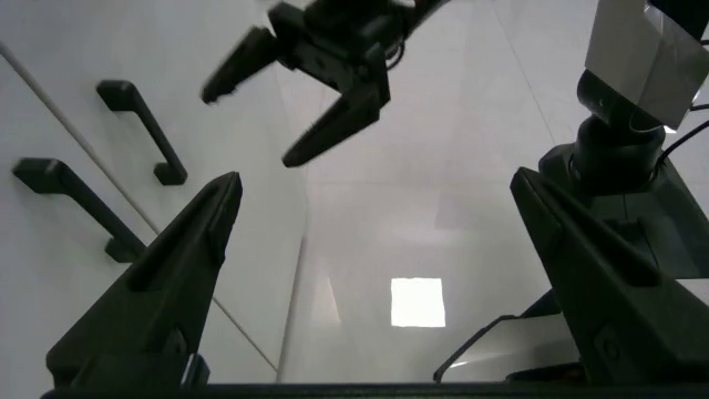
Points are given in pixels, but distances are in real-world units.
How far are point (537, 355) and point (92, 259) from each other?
59.1 cm

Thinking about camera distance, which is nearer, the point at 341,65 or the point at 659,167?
the point at 341,65

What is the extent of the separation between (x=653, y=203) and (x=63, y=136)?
58.2cm

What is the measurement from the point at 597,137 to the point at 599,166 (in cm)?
3.5

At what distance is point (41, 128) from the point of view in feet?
0.755

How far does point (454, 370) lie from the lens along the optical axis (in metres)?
0.550

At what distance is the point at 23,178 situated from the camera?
0.701ft

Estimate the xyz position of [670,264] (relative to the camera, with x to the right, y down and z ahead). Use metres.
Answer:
(0.342, 0.065, 0.389)

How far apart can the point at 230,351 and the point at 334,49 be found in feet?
1.325

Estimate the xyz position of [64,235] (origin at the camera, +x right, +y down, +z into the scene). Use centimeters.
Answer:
(-19.5, 2.1, 24.3)

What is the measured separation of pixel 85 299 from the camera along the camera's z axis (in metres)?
0.256

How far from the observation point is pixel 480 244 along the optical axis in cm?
89.0

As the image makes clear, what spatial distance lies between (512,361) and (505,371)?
19 millimetres

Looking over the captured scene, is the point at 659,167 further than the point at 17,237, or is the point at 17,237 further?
the point at 659,167

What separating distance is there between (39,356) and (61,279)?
0.047 meters

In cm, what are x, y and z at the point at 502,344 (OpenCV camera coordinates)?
(23.8, 22.4, 57.8)

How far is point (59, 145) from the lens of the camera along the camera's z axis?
0.790ft

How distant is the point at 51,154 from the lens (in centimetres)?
23.5

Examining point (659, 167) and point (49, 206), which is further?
point (659, 167)

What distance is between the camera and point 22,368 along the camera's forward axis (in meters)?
0.213

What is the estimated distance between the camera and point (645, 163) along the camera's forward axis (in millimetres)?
414
